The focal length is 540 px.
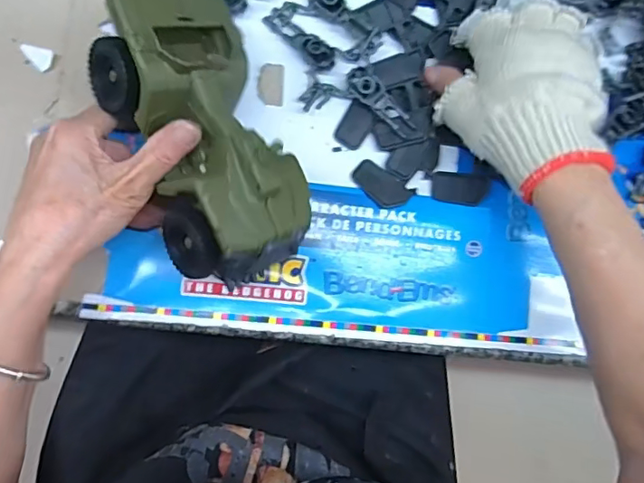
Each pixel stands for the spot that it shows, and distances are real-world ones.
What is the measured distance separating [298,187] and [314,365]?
0.805 feet

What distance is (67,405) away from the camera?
47.3cm

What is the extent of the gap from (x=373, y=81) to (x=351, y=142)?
0.046 metres

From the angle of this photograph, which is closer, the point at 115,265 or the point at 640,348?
the point at 640,348

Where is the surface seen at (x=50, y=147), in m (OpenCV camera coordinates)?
(-0.157, -0.054, 0.311)

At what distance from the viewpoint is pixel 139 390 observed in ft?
1.588

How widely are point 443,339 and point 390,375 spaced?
142 millimetres

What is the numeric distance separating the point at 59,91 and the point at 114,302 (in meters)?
0.155

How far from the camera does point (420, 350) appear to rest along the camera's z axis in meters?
0.410

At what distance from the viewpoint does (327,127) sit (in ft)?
1.369

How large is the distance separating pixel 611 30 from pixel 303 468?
425 millimetres

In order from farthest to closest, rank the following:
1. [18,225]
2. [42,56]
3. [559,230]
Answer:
[42,56], [559,230], [18,225]

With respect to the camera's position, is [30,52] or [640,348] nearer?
[640,348]

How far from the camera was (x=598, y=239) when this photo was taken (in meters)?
0.332

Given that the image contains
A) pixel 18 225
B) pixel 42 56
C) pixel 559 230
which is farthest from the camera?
pixel 42 56

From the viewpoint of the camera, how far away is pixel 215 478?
0.346 metres

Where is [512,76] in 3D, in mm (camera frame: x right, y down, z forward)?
(121, -105, 357)

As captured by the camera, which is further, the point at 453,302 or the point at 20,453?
the point at 453,302

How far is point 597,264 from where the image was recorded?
0.329 m

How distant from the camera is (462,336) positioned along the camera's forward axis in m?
0.417

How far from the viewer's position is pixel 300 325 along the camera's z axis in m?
0.398

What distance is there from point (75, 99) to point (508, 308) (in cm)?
35.8

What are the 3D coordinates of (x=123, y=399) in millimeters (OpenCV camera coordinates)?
(-178, 142, 474)
